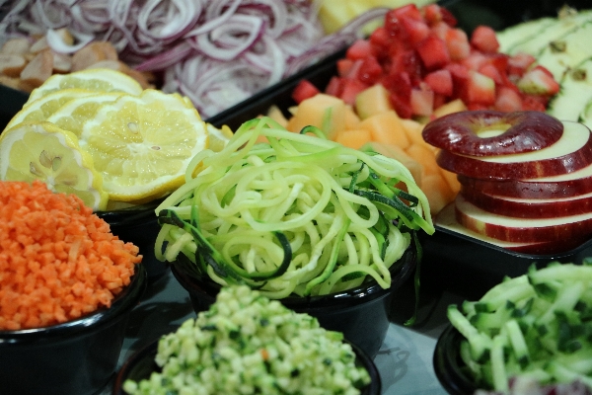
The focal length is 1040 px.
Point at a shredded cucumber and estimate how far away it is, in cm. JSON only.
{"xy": [291, 212], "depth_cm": 45.3}
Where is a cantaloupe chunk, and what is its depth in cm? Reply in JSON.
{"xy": [320, 115], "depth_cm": 63.8}
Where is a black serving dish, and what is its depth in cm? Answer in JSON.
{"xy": [327, 308], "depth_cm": 43.5}
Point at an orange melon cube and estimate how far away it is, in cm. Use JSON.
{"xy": [387, 128], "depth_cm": 60.9}
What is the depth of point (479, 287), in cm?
51.2
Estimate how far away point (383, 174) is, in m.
0.465
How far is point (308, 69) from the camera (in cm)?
74.2
